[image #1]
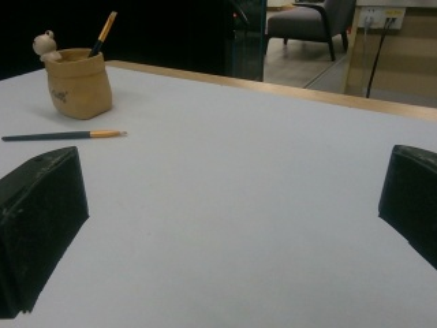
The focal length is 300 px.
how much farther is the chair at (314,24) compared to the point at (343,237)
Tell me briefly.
Around 283.1 centimetres, I think.

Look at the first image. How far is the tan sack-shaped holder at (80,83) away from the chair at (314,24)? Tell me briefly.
Just about 320.0 centimetres.

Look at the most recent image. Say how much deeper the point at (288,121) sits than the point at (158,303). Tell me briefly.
Around 20.0 centimetres, I think.

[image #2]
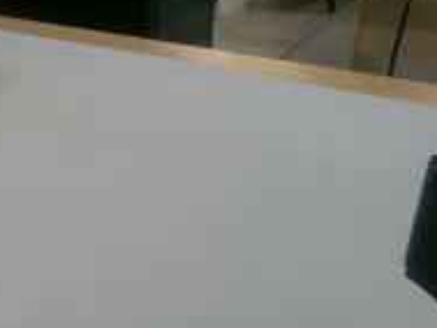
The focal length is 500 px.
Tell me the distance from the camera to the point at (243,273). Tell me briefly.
I'd estimate 23.3 centimetres.

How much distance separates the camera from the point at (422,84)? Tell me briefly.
Estimated at 49.4 centimetres.

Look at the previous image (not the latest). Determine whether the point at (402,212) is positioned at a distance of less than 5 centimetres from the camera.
no

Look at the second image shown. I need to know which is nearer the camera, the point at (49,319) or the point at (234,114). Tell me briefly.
That's the point at (49,319).

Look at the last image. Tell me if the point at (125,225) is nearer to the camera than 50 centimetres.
yes

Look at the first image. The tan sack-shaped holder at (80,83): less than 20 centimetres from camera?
no

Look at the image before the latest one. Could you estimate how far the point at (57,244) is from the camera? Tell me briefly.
That's 7.5 centimetres.

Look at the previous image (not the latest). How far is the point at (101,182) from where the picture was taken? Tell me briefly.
Depth: 27.5 centimetres.

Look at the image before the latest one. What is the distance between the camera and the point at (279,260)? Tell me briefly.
Close to 19.4 centimetres.

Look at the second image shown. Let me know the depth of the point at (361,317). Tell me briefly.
That's 21.6 centimetres.

